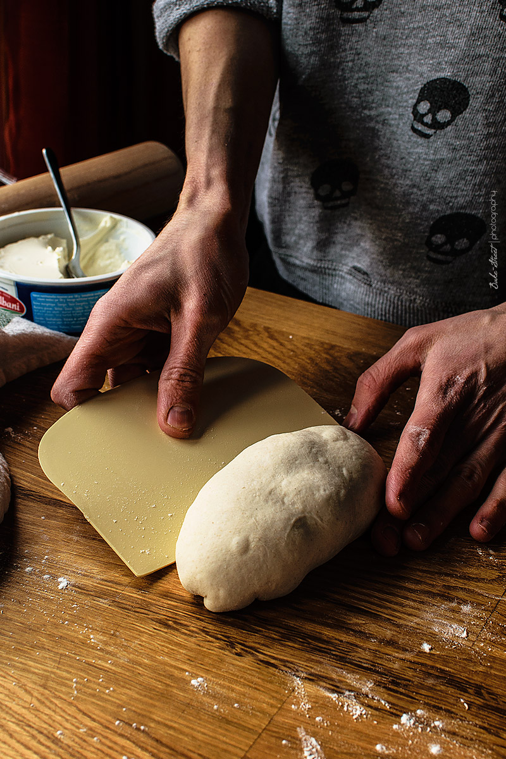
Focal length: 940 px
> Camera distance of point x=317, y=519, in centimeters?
Estimated at 44.1 centimeters.
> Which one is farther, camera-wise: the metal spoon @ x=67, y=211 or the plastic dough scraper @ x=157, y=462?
The metal spoon.
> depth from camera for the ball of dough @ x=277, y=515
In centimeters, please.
I'd estimate 43.7 centimeters.
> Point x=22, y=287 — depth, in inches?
Its depth is about 22.0 inches.
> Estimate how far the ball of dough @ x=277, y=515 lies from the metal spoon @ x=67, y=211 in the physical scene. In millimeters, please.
~278 millimeters
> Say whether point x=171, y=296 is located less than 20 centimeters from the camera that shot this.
Nope
